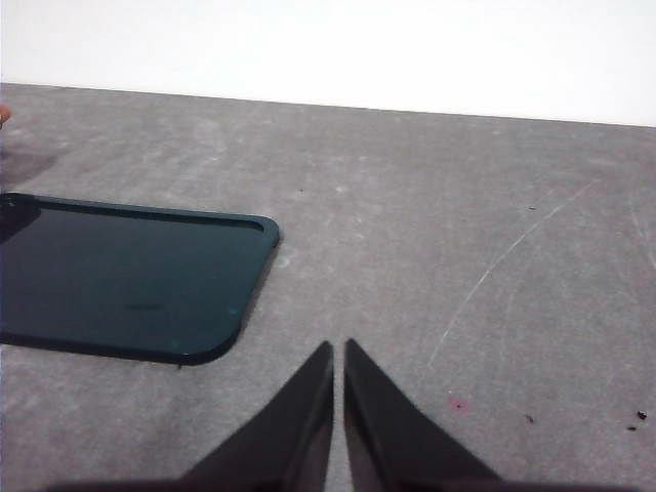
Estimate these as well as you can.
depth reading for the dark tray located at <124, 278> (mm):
329
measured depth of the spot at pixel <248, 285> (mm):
322
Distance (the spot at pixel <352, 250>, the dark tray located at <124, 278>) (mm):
171
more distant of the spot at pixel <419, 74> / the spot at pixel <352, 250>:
spot at pixel <419, 74>
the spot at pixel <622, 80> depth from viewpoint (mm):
629
